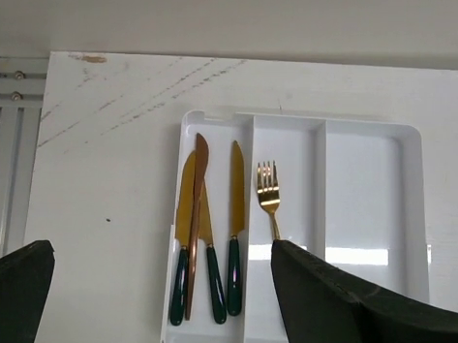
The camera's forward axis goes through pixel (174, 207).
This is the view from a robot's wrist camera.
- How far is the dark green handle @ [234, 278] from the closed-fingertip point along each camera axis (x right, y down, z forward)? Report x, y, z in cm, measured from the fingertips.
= 7.2, 6.2, 26.3
